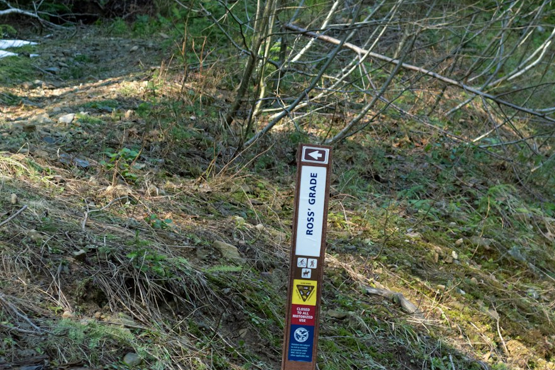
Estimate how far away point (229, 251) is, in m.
5.535
